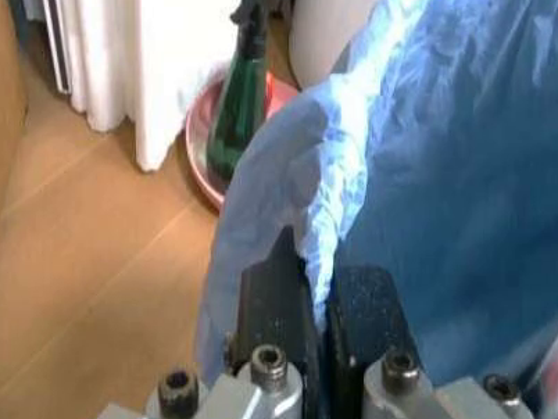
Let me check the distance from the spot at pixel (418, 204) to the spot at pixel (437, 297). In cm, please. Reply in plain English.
Measured in 3D, the distance from the spot at pixel (418, 204) to the spot at pixel (437, 297) is 5.1 cm.
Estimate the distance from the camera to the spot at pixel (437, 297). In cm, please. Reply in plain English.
The camera is separated from the spot at pixel (437, 297) by 24.4 cm.
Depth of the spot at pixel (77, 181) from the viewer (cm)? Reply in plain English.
Relative to the camera, the spot at pixel (77, 181) sits at a depth of 56.8 cm.
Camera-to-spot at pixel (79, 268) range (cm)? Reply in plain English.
The picture puts the spot at pixel (79, 268) at a depth of 51.4 cm.
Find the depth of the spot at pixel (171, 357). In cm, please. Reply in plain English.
The spot at pixel (171, 357) appears at a camera distance of 49.1 cm.
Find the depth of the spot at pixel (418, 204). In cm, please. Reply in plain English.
In this image, the depth of the spot at pixel (418, 204) is roughly 21.7 cm.
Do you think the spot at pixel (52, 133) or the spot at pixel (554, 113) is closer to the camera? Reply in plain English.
Of the spot at pixel (554, 113) and the spot at pixel (52, 133), the one nearer the lens is the spot at pixel (554, 113).
